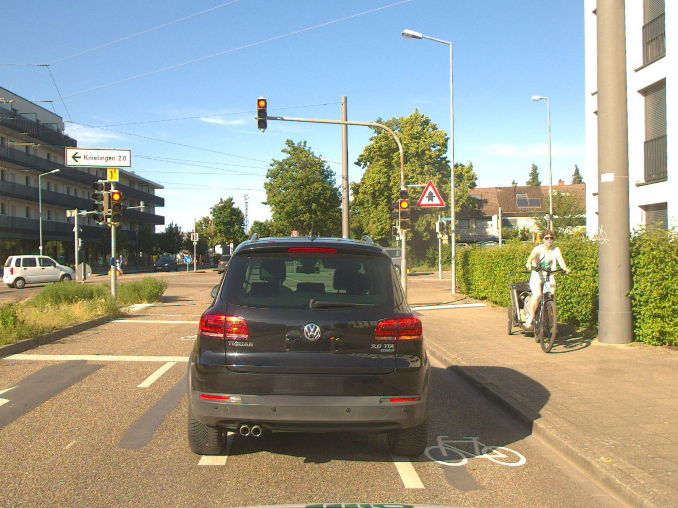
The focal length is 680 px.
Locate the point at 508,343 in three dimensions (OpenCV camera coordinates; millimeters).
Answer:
(2767, 1387, 11228)

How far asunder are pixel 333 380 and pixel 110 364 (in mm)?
5719

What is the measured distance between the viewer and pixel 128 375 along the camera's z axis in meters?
8.57

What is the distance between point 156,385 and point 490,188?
72.8 meters

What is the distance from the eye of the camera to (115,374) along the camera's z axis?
863cm

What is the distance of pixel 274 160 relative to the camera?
2707 inches

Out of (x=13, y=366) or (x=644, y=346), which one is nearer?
(x=13, y=366)

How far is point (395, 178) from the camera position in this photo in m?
49.4

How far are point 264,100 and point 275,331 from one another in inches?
607

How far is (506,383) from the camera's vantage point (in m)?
7.81

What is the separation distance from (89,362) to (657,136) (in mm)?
14533

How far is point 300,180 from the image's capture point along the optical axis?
66.8 meters

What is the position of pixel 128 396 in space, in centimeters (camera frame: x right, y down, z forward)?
(-228, 147, 737)

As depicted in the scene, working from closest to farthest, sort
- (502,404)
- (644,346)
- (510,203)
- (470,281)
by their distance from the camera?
(502,404) → (644,346) → (470,281) → (510,203)

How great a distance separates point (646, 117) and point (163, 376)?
14630 mm

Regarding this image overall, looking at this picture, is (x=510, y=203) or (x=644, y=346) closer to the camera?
(x=644, y=346)

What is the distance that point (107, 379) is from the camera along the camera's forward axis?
27.3 ft

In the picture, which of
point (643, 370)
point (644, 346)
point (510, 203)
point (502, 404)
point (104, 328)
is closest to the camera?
point (502, 404)

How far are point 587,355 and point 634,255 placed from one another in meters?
2.46

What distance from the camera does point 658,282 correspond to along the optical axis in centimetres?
1063

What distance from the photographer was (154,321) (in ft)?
51.5

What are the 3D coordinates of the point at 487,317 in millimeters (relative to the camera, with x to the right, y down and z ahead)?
(3390, 1384, 15666)
